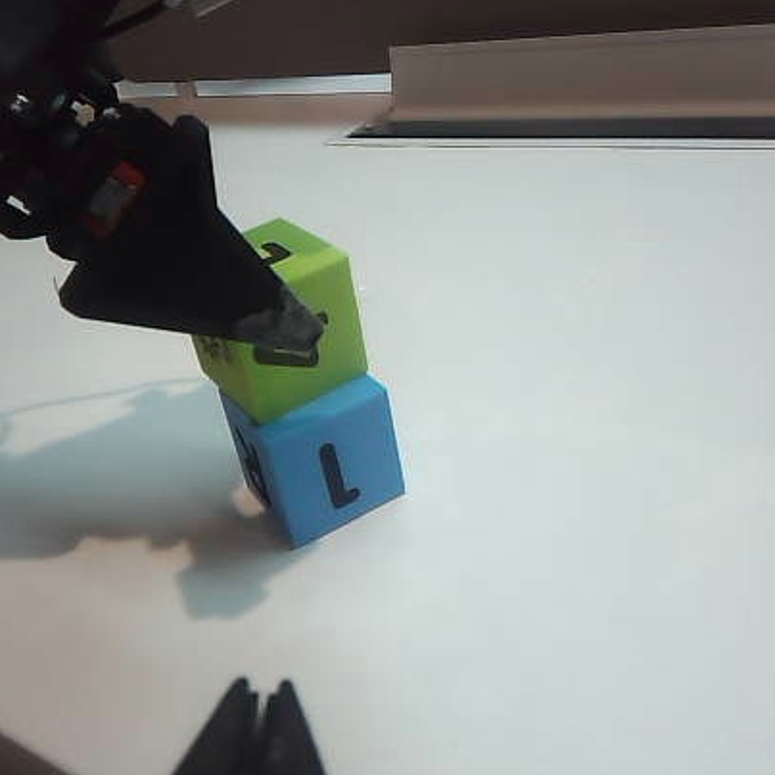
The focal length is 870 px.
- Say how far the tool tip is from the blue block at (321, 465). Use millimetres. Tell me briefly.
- It's 222 mm.
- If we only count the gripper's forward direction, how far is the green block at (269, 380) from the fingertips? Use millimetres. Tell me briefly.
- 192 mm ahead.
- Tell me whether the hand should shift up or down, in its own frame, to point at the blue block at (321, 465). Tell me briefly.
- Go down.
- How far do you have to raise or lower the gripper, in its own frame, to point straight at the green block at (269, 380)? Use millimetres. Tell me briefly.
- Move the gripper 76 mm down.
